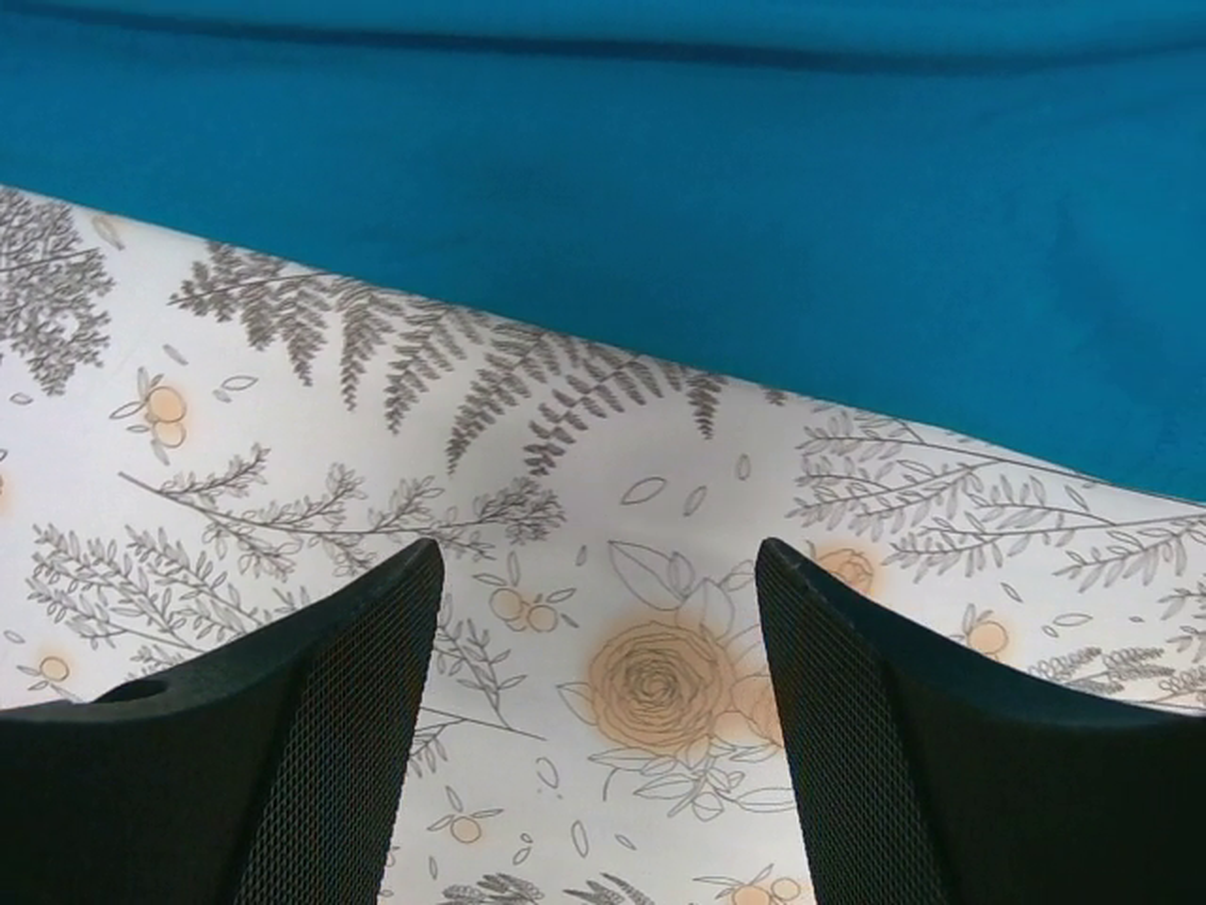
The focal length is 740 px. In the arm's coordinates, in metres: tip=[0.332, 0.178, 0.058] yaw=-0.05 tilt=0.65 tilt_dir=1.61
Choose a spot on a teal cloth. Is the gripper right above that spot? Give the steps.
Teal cloth: at (911, 208)
Going straight down, the gripper lands at: (611, 495)
Offset right in the picture: about 0.070 m
Offset up in the picture: about 0.072 m
Picture right, in the arm's axes = (cos(yaw), sin(yaw)) = (cos(-0.05), sin(-0.05)) = (0.999, -0.050)
Picture up, in the arm's axes = (-sin(yaw), cos(yaw)) = (0.050, 0.999)
Move = offset right * picture right + offset up * picture up = 0.070 * (0.999, -0.050) + 0.072 * (0.050, 0.999) = (0.074, 0.068) m
Target = tip + move = (0.332, 0.178) + (0.074, 0.068) = (0.406, 0.246) m
Distance to move = sqrt(0.074^2 + 0.068^2) = 0.100 m
Lined up (within 0.02 m)? 0.100 >= 0.02, so no
